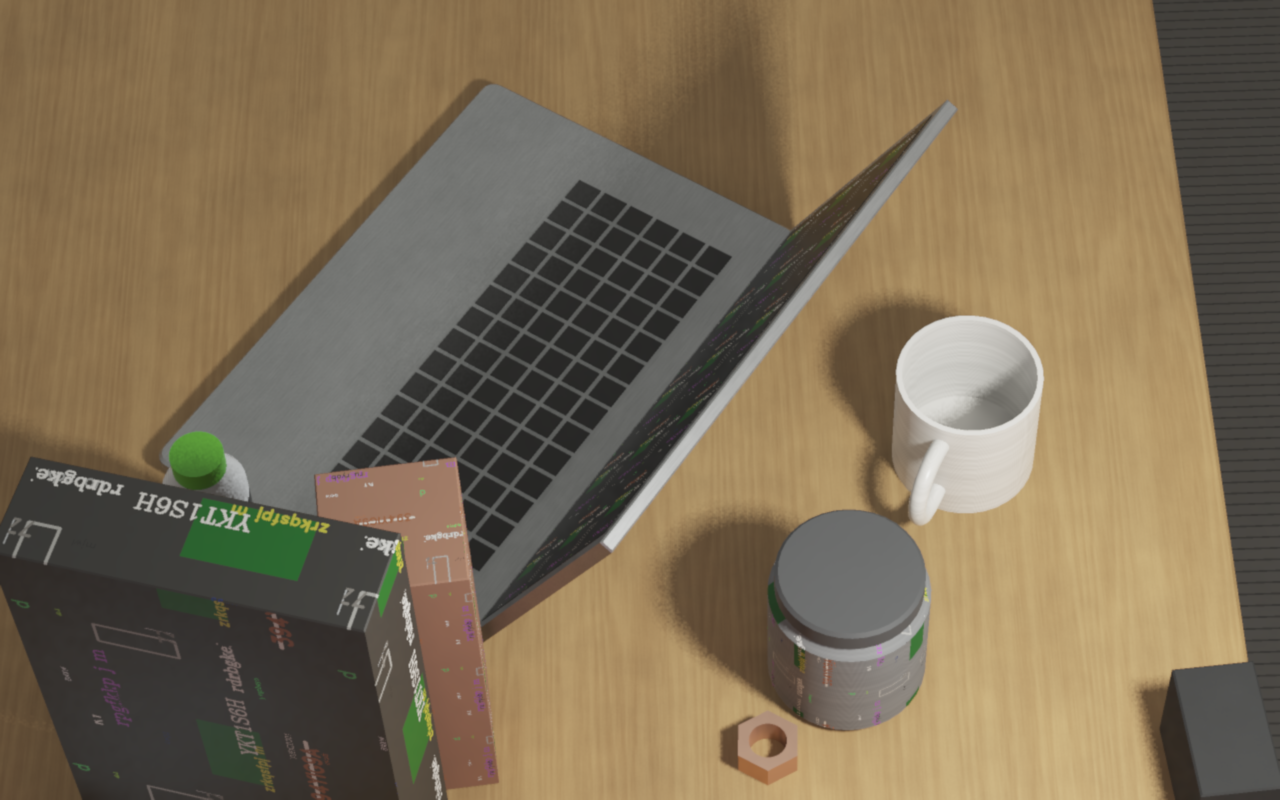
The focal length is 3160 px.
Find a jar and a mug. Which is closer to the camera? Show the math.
Jar: pixel (848, 619), depth: about 165.2 cm
Mug: pixel (966, 395), depth: about 184.6 cm
Comparison: 165.2 < 184.6
Closer: jar
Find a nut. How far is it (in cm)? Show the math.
Pixel: (767, 730)
Edges: (768, 711), (768, 784)
Span in pixels = 784 - 711 = 73 px
Real span: about 4.0 cm
Distance from the camera = focal length * real span / span in pixels = 3160 * 4.0 / 73 = 173.2 cm
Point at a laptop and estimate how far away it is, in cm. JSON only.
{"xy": [532, 336], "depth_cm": 187.2}
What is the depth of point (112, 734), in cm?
159.4
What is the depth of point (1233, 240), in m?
3.063
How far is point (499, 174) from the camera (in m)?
1.943
